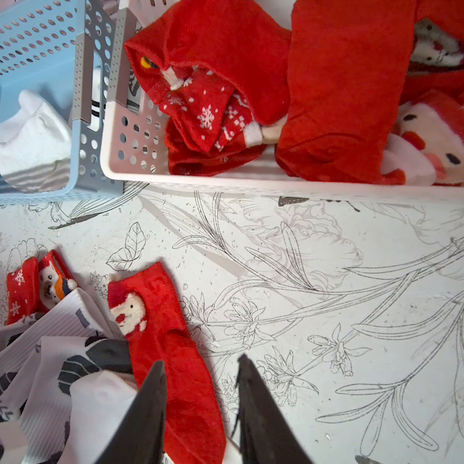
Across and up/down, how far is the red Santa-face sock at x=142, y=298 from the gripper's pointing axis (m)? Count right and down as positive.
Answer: [-0.070, 0.115]
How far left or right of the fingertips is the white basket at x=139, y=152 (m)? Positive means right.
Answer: -0.063
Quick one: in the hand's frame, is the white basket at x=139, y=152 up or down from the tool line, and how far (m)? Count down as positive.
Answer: -0.034
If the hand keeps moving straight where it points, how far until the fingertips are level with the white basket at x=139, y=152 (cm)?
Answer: 20.0
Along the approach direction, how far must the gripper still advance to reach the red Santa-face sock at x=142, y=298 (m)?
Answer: 0.172
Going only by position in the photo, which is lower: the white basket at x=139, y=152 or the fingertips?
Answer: the fingertips
